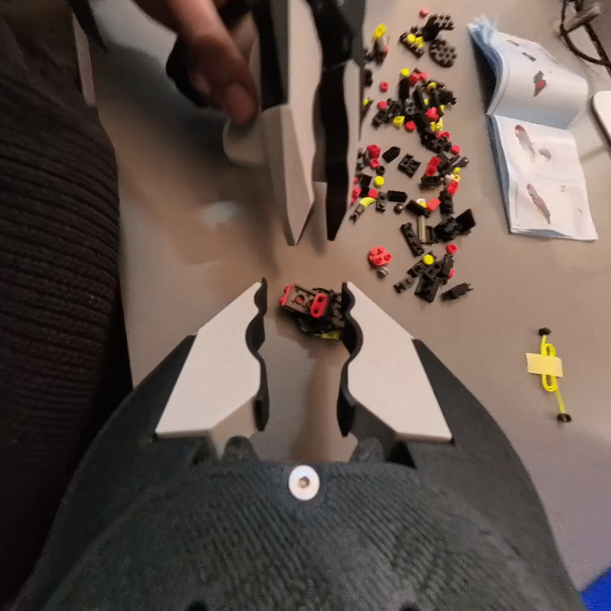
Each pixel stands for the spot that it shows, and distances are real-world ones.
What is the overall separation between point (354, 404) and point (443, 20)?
39.5 cm

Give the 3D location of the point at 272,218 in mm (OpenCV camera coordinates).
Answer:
(-25, -66, 192)

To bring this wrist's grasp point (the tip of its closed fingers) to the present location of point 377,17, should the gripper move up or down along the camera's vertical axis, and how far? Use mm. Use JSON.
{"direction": "up", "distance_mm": 282}

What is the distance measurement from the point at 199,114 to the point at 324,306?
18.0 cm

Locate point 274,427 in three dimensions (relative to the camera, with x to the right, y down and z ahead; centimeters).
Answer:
(-1.9, 7.6, 16.1)

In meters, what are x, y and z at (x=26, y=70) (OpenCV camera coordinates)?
(-0.117, -0.098, 0.107)

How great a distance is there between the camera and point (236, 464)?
5.2 cm

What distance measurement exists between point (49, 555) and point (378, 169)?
0.849 feet

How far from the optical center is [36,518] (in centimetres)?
12.7

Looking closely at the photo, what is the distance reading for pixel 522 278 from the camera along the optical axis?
22.8 cm

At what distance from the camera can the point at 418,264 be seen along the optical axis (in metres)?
0.20

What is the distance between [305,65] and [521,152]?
0.26 meters

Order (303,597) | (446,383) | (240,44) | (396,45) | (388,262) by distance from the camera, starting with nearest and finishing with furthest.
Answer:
1. (303,597)
2. (446,383)
3. (240,44)
4. (388,262)
5. (396,45)

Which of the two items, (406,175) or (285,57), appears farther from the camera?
(406,175)

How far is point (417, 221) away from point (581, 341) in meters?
0.18

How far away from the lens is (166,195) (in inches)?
7.06

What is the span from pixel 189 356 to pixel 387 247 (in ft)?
0.57

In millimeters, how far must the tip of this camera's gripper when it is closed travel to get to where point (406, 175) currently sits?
155

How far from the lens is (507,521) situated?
48 mm

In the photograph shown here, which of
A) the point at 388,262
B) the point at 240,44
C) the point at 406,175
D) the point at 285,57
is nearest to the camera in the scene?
the point at 285,57

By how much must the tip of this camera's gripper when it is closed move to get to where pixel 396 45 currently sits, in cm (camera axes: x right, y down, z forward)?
(9.3, -25.0, 10.9)

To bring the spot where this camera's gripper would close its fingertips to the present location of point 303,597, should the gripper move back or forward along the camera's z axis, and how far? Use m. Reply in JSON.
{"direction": "back", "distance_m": 0.115}

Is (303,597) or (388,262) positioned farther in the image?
(388,262)

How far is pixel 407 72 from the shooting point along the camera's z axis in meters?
0.25

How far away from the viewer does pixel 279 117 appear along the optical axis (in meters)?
0.11

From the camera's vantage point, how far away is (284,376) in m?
0.17

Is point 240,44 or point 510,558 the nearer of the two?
point 510,558
